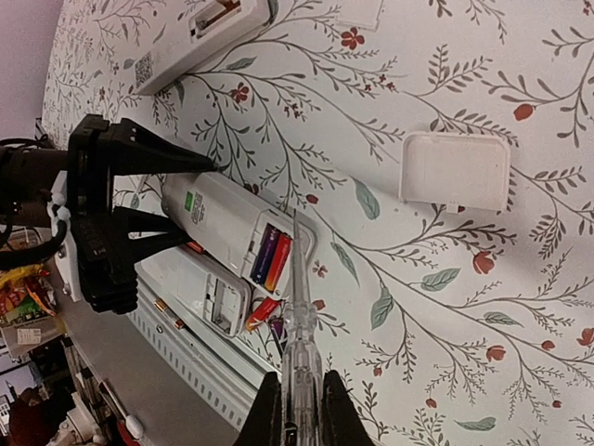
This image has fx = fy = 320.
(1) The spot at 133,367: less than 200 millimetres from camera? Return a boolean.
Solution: false
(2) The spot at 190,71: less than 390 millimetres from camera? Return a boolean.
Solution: true
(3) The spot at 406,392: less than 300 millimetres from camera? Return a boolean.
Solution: true
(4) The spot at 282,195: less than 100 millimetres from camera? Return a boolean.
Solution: false
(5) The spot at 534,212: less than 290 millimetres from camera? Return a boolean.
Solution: true
